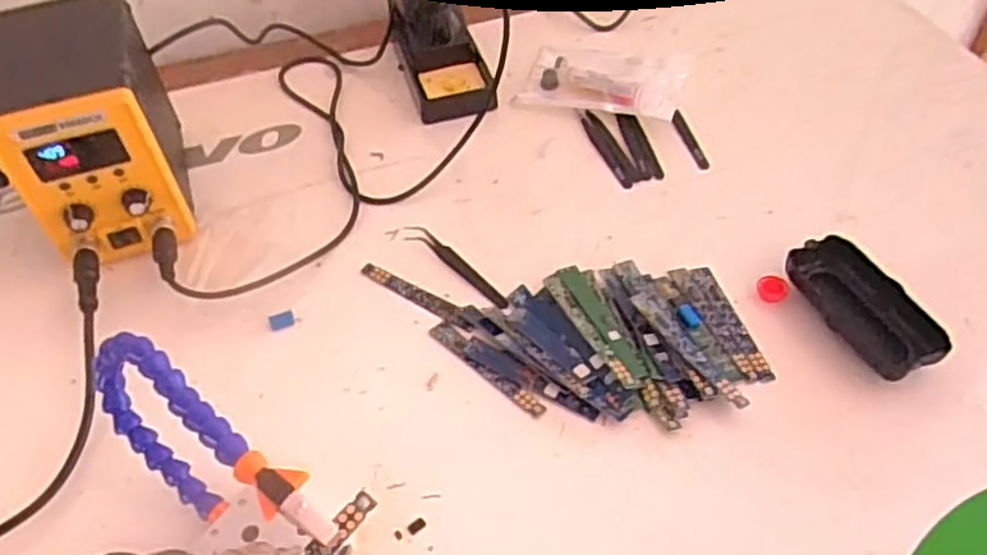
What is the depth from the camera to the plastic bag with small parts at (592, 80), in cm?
70.6
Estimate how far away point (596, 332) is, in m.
0.52
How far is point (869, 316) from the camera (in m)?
0.51
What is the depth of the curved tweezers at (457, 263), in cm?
57.5
